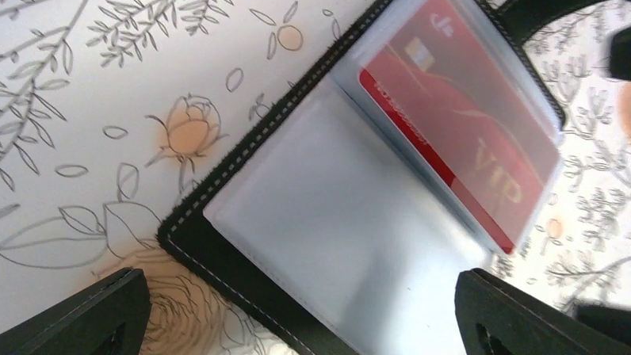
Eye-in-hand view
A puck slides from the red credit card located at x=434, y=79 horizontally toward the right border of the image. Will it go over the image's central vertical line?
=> no
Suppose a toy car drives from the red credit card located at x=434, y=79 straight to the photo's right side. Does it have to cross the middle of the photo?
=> no
